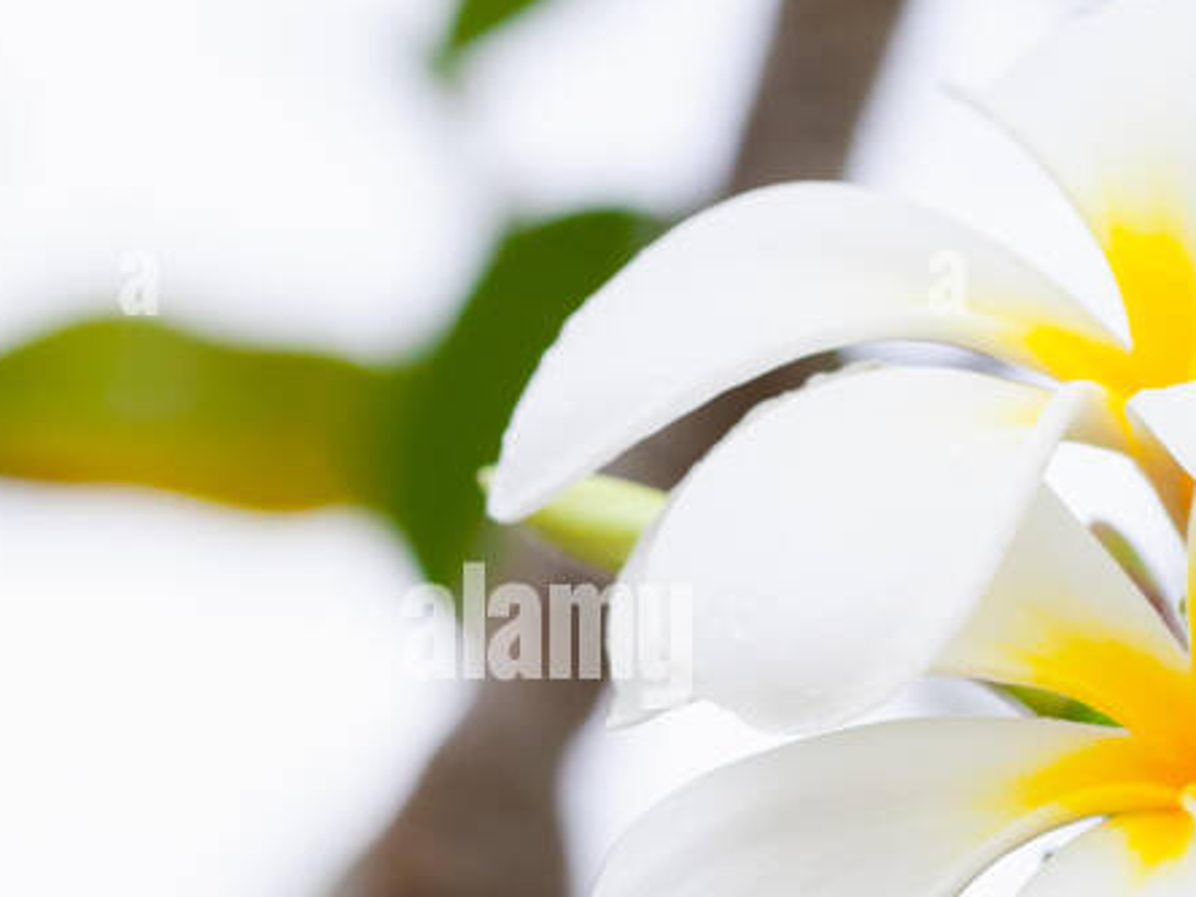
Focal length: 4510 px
the depth at the white plumeria flower at <1162, 338>? Answer in a sentence.
I'd say 270 mm.

how far away is the white petal at <760, 316> from the camera in this shot
Tell me briefly.
Maybe 259 mm.

Compute the depth of the green leaf at <160, 416> in camera coordinates. Tell me briefly.
Approximately 565 mm.

Estimate depth: the surface at <704, 593>. Tell me briefly.
244 mm from the camera.

In three-dimensional space, how far apart are the white petal at <760, 316> and the white plumeria flower at <1162, 338>? Answer in a sentence.
I'd say 27 mm.

